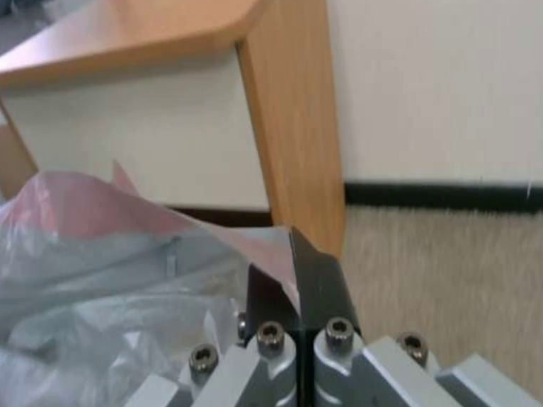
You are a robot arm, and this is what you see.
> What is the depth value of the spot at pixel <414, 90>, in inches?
26.6 in.
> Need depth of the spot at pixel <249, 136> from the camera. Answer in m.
0.375 m.
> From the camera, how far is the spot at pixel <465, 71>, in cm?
63.3 cm.
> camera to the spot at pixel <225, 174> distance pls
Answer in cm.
42.3 cm.
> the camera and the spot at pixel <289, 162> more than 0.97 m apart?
Nope.
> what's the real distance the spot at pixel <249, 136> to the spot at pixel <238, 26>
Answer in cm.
9.0 cm.
